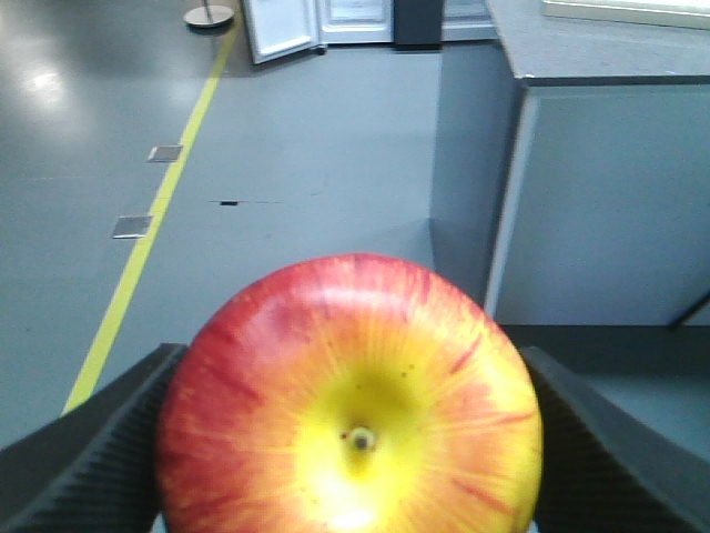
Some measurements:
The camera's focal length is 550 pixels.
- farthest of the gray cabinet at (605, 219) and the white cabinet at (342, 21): white cabinet
